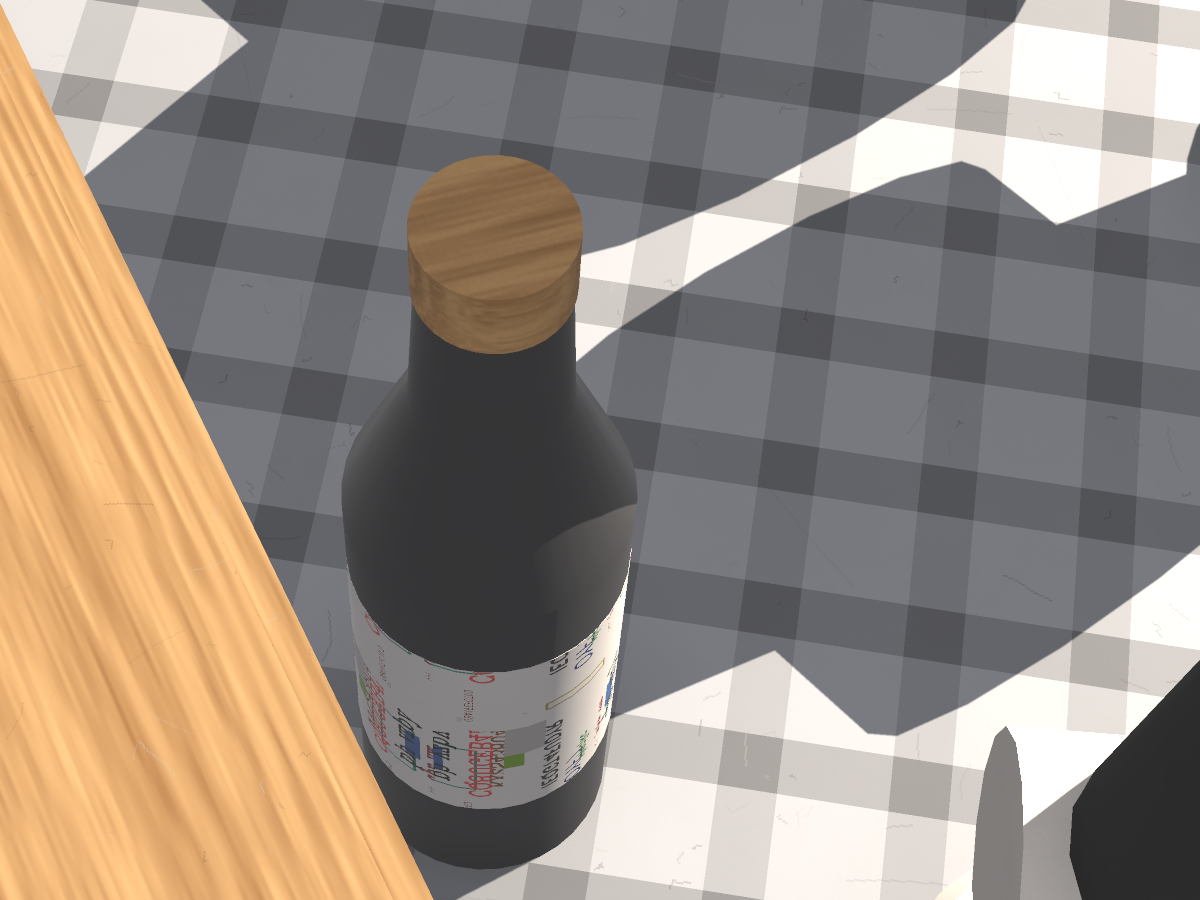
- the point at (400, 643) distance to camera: 510mm
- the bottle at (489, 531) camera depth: 473mm
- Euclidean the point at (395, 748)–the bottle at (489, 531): 106mm
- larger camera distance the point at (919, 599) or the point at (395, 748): the point at (919, 599)
